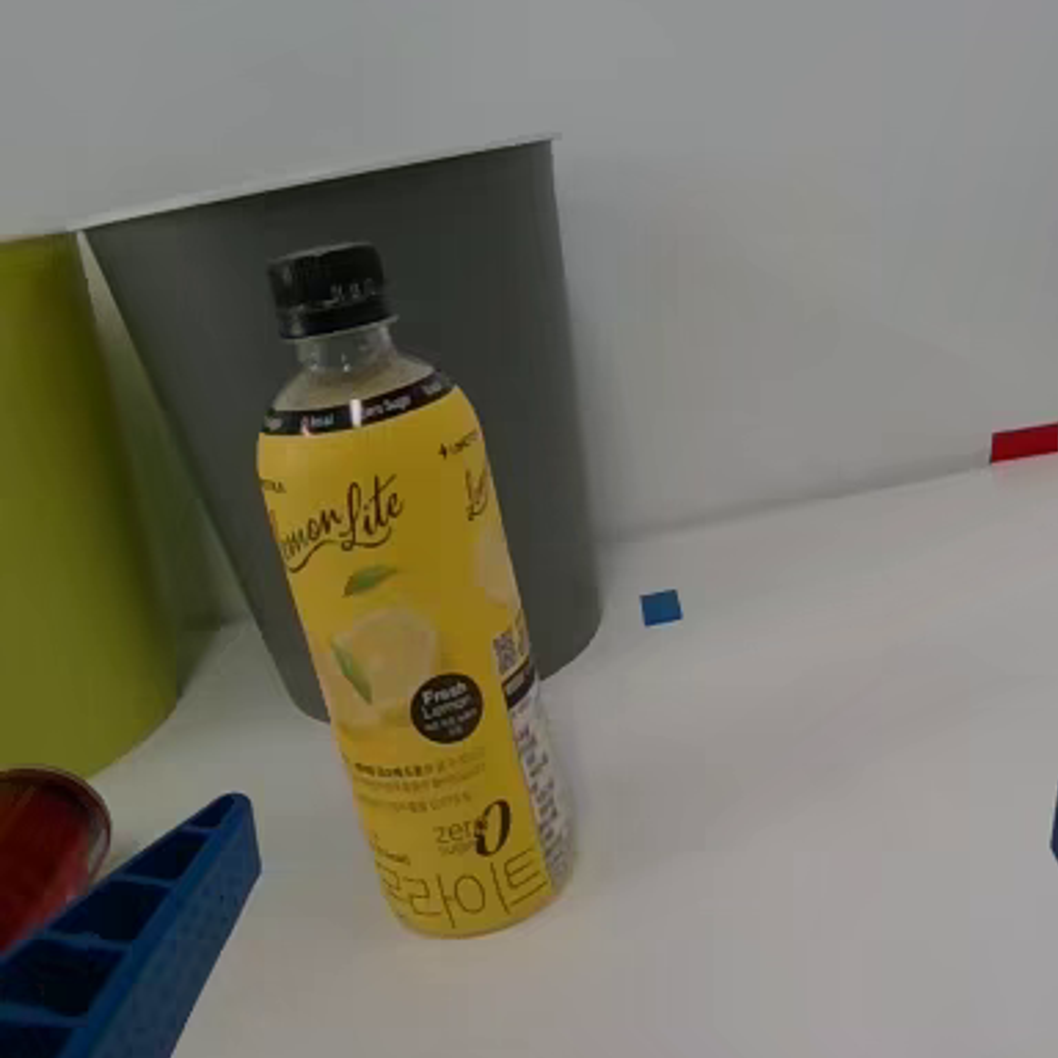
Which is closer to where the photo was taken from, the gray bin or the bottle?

bottle

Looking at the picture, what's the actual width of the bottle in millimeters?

60

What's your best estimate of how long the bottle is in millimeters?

205

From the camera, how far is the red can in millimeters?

358

